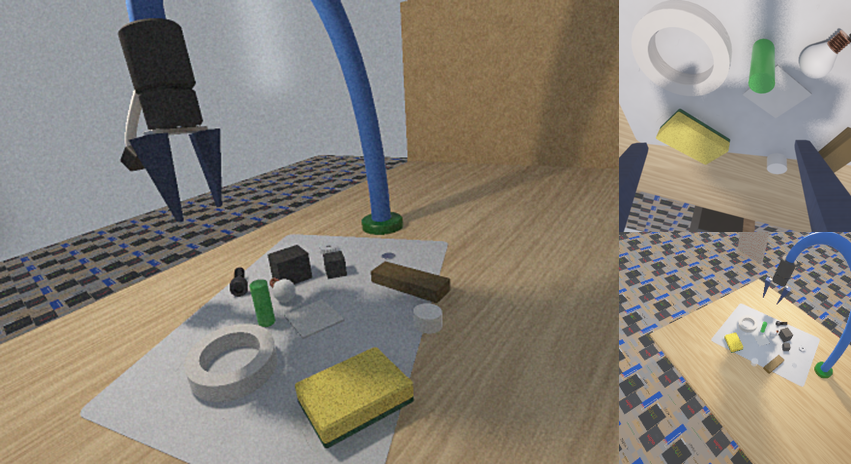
### dist the sponge at (693,137) to the block at (845,148)? A rough figure will do.
24cm

### Tell me how far into the scene the bulb at (823,56) sits, measured from the camera. A rough figure will do.
24cm

### the depth at the block at (845,148)? A rough figure will do.
35cm

### In this picture, how far from the camera is the tile at (780,94)? A rough figure will do.
31cm

### The cylinder at (762,67) is less than 14cm from camera, true?
No

